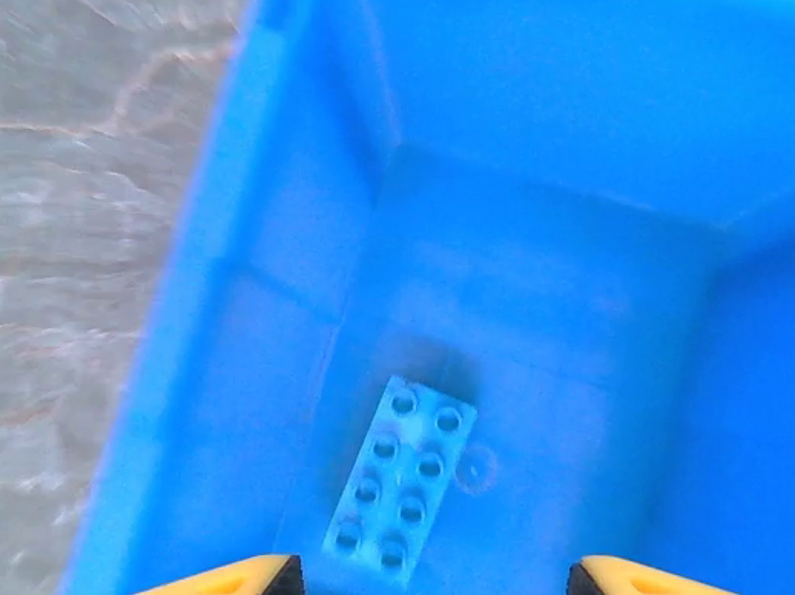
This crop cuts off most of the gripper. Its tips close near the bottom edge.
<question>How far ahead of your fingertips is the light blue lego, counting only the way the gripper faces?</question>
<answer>About 3.9 in</answer>
